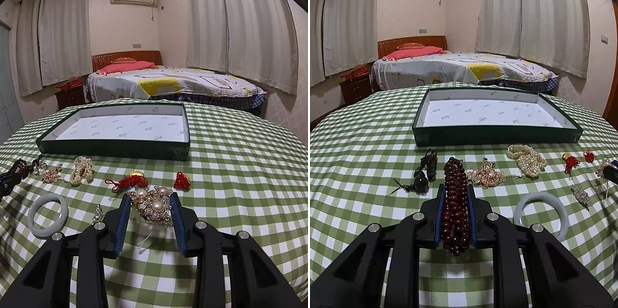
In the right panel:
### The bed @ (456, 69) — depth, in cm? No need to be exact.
approximately 60 cm

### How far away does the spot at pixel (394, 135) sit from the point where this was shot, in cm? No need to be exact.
approximately 25 cm

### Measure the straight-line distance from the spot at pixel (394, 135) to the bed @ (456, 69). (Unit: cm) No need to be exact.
approximately 51 cm

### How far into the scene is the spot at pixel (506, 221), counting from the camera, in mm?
approximately 69 mm

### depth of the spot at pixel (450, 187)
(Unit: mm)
approximately 110 mm

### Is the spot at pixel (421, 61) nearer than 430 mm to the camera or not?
no

